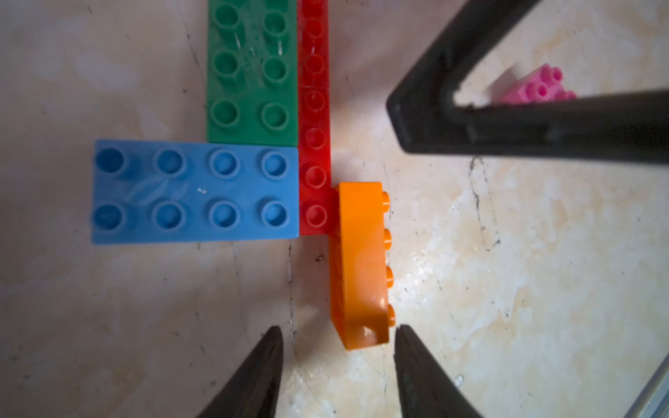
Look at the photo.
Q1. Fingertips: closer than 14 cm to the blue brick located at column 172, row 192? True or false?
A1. true

